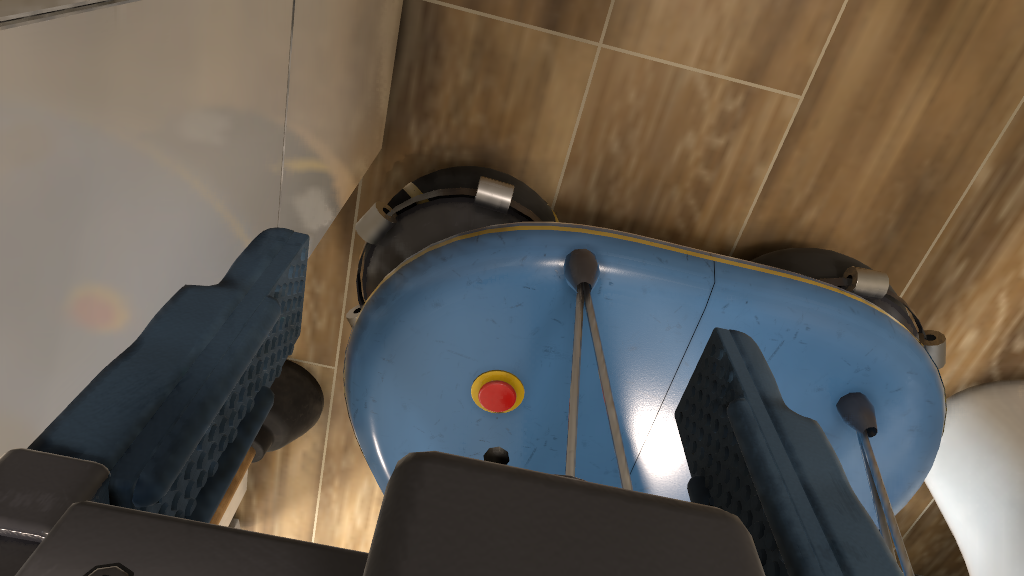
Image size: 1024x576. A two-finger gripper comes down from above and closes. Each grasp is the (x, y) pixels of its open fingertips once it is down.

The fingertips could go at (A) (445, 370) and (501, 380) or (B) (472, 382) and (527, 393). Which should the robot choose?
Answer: B

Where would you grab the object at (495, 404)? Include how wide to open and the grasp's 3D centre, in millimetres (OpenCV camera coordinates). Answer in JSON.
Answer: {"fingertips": [[466, 389], [530, 394]], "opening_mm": 57, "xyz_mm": [-12, 92, 585]}

